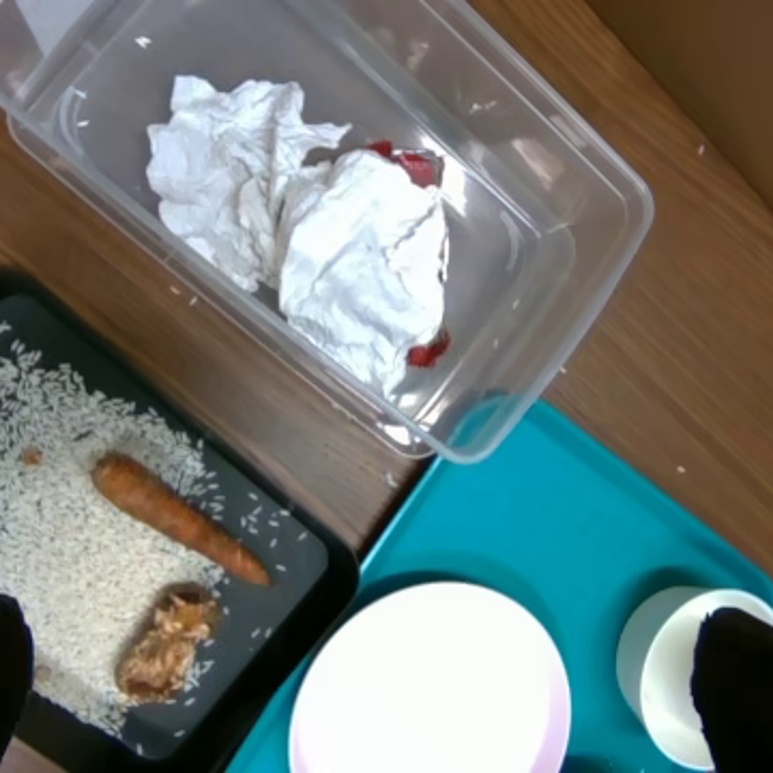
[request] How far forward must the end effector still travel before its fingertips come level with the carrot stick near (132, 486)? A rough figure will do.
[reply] 25 cm.
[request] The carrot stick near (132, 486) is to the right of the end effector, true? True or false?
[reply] False.
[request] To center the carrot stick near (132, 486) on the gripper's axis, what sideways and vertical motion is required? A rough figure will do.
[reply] 13 cm left and 15 cm down.
